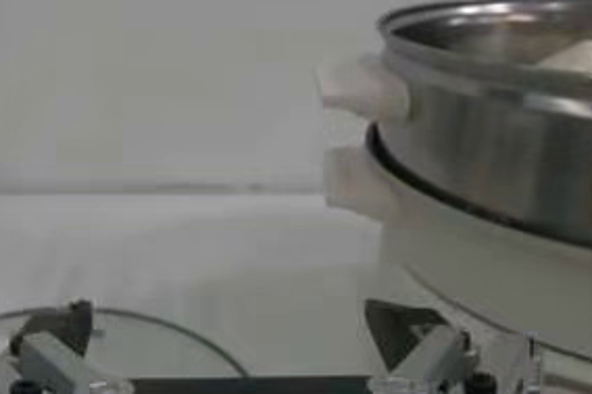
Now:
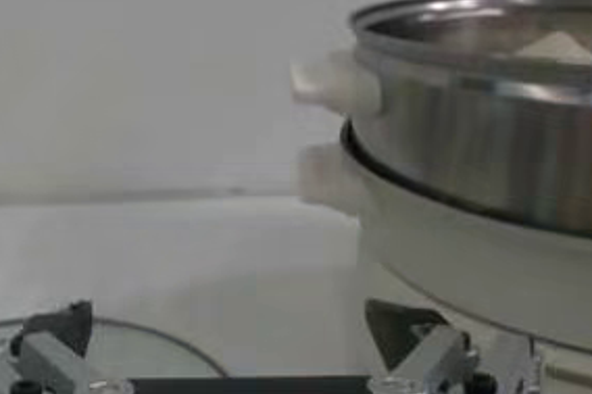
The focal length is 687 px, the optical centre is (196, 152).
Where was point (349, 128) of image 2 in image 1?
[374, 132]
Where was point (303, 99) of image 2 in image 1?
[330, 103]
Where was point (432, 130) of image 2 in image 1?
[460, 139]
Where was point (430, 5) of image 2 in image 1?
[461, 9]
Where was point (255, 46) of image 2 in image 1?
[279, 44]
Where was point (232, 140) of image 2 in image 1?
[254, 137]
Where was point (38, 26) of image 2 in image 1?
[64, 18]
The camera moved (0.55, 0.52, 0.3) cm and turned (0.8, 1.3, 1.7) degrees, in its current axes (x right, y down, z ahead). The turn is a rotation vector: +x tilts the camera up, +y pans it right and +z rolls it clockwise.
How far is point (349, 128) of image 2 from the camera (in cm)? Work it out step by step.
In image 1: (374, 132)
Lens distortion: small
Without the rotation = (374, 132) rotated by (-0.8, -1.3, -1.7) degrees = (357, 137)
Disparity in y = 137 - 128 = 9 px, too small to triangulate
Depth by eye ~ 42.1 cm
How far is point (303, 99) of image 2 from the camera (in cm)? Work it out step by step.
In image 1: (330, 103)
Lens distortion: small
Without the rotation = (330, 103) rotated by (-0.8, -1.3, -1.7) degrees = (312, 109)
Disparity in y = 109 - 99 = 10 px
Pixels from centre = 109 - 152 = -43 px
Depth = (focal length * move down - pixels from centre * move ahead) / disparity = (687 * 0.52 - (-43) * 0.3) / 10 = (357.24 - (-12.9)) / 10 = 370.14 / 10 = 37.0 cm
